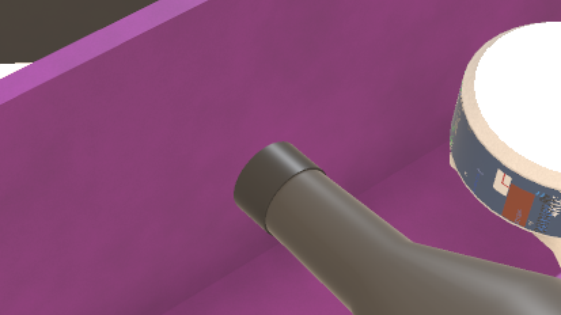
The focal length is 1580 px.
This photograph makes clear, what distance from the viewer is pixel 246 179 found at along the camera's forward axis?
56.1 cm

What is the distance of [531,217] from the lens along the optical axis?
56.9 centimetres

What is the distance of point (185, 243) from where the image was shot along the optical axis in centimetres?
67.2

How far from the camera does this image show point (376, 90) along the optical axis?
0.703 m

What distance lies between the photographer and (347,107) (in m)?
0.695

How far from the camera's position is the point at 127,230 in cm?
63.7

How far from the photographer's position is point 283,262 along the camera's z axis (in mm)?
717
